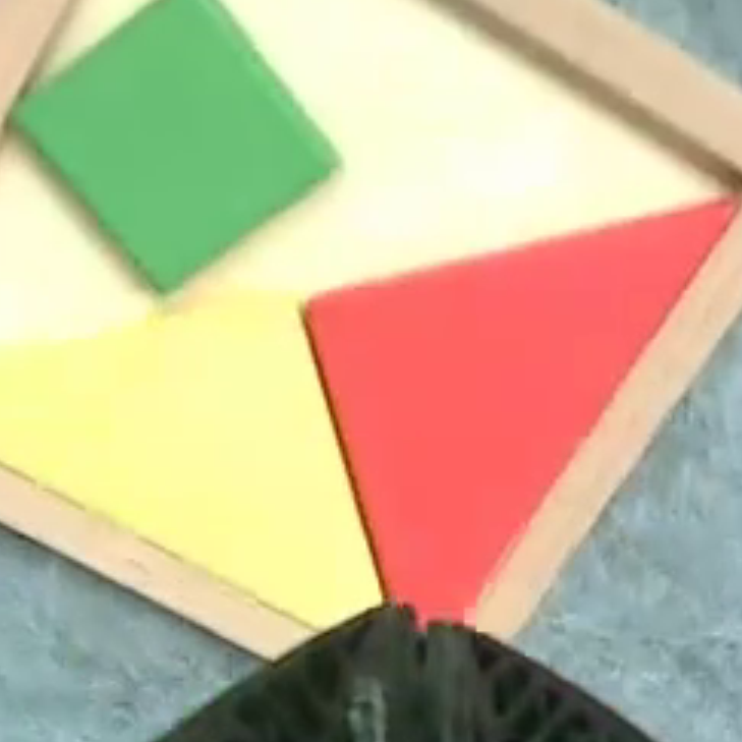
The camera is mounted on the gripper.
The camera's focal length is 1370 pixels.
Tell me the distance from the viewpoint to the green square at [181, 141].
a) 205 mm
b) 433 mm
a
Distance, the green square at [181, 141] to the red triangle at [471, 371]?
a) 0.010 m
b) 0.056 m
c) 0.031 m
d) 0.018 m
b
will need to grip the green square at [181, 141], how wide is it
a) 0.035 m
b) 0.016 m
a
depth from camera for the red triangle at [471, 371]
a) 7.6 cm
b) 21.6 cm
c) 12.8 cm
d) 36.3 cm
b
